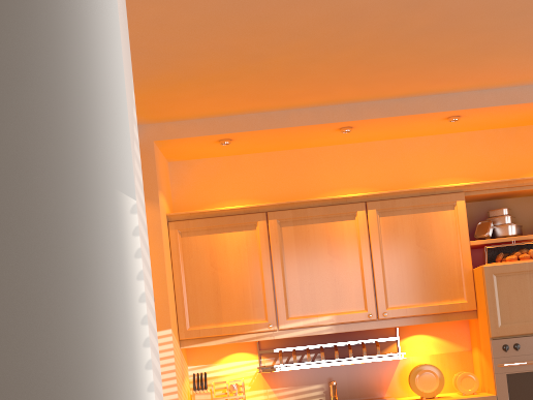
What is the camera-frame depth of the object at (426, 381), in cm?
544.2
